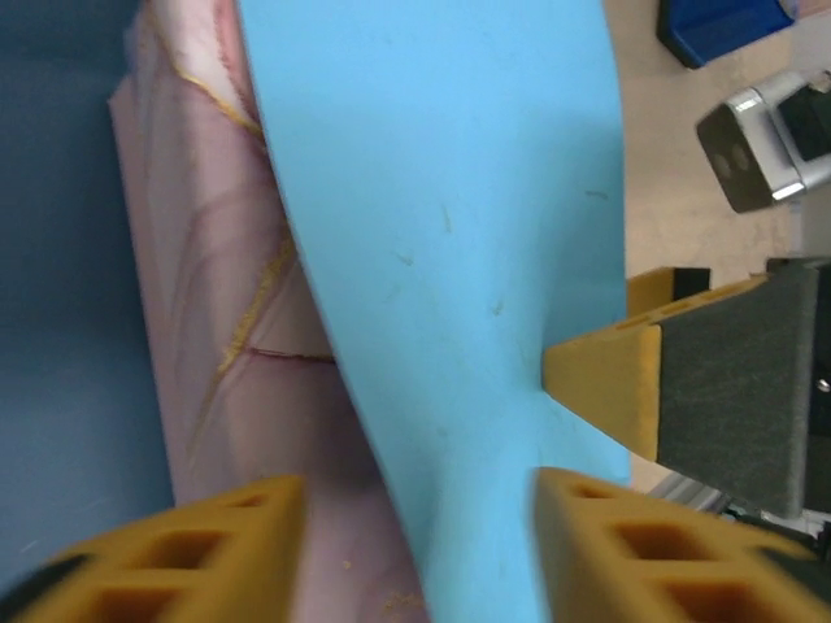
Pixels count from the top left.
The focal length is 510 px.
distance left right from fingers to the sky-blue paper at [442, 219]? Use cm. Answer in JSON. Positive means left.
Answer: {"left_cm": -0.7}
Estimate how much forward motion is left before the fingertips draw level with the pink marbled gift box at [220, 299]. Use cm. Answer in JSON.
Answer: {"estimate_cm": 1.7}
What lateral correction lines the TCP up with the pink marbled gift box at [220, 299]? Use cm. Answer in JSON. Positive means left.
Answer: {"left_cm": 3.7}
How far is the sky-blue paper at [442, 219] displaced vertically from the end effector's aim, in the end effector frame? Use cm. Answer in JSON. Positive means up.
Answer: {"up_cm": 3.6}
